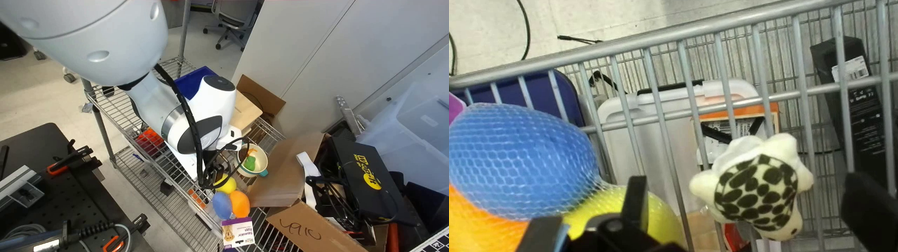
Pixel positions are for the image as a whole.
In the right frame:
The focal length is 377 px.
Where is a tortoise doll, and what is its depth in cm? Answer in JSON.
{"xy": [754, 191], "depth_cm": 19.2}
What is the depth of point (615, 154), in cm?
68.5
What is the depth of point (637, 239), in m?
0.11
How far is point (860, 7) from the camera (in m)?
0.73
